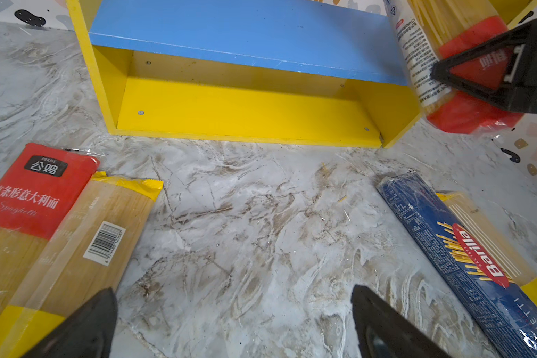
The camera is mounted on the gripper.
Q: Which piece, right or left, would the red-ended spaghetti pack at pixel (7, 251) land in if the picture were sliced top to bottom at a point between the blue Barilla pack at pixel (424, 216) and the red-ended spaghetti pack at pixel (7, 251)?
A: left
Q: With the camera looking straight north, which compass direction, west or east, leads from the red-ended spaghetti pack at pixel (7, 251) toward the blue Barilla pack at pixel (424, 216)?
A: east
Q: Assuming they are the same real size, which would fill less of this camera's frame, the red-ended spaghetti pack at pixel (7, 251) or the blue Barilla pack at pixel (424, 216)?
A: the blue Barilla pack
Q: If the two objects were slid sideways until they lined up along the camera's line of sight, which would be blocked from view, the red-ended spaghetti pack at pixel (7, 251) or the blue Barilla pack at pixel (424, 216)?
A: the blue Barilla pack
